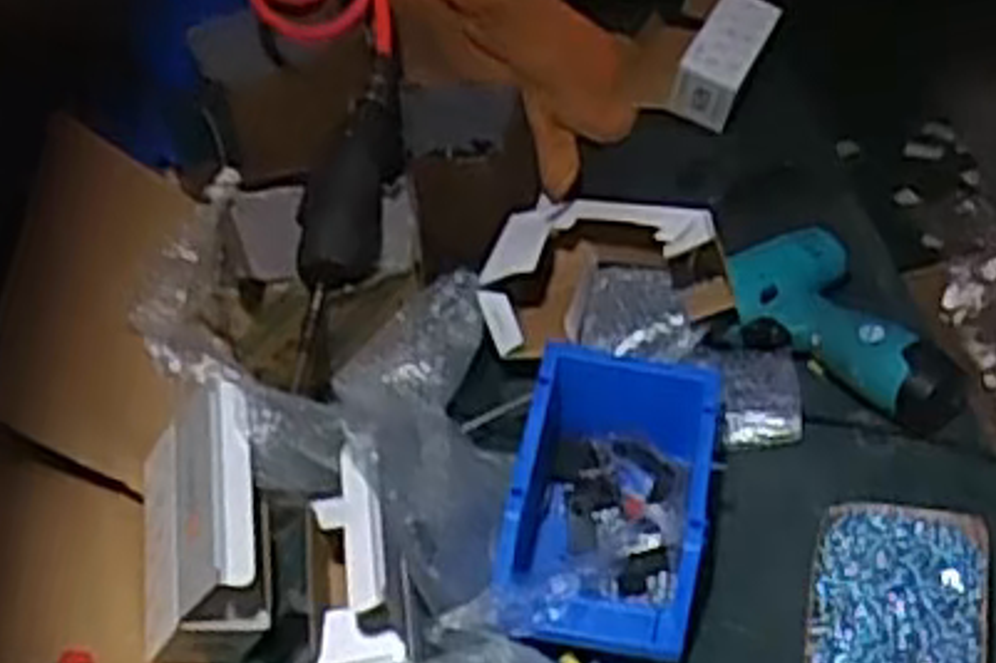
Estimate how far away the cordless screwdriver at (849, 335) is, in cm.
96.9
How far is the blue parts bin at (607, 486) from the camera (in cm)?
84.4
